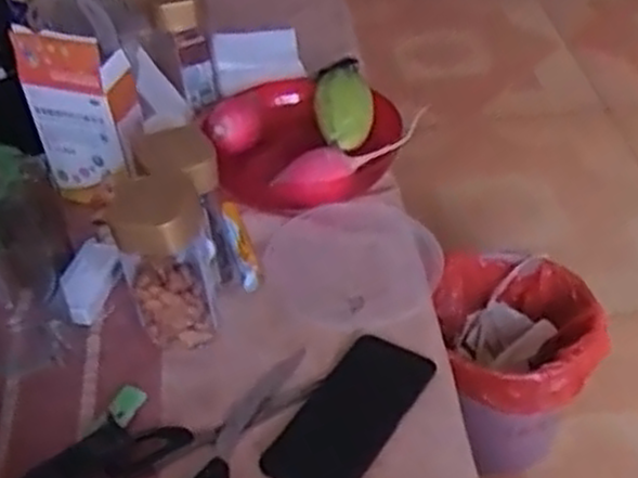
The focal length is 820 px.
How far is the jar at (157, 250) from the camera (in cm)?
70.3
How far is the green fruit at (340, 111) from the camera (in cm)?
91.9
